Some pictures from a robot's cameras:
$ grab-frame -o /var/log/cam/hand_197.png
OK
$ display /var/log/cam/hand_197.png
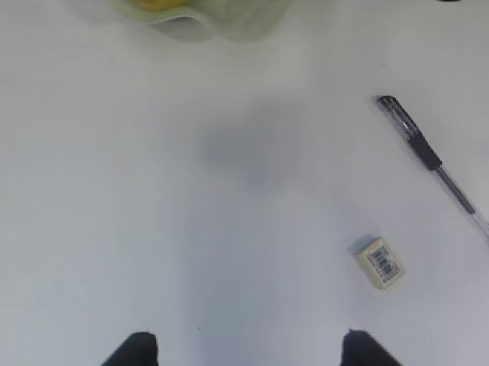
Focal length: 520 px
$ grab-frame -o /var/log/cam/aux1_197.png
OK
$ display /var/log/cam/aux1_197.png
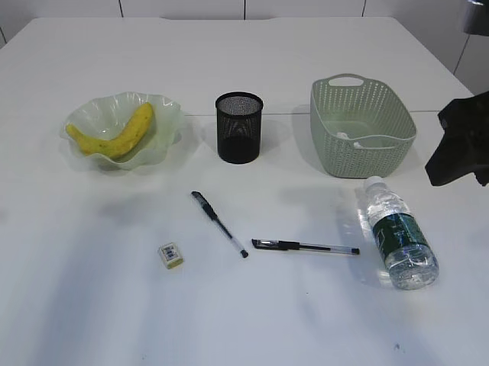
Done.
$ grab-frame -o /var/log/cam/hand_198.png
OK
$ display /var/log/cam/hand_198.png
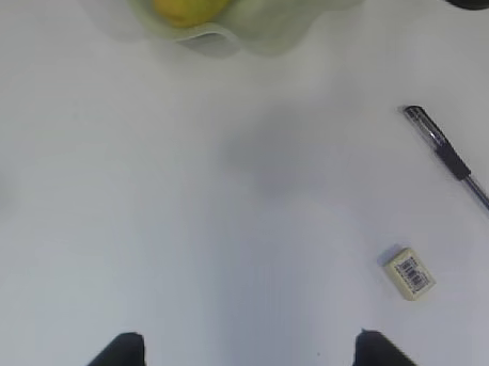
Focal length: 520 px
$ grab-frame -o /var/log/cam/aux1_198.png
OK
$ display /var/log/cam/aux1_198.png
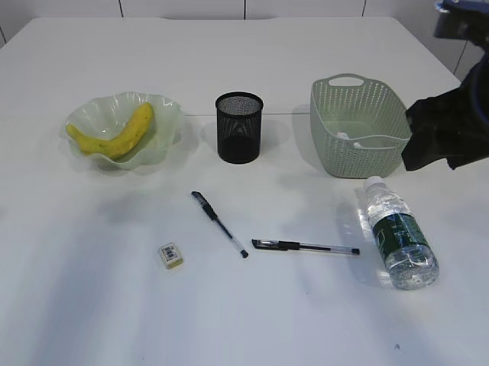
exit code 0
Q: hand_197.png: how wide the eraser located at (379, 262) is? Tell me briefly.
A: Maybe 2.6 centimeters.
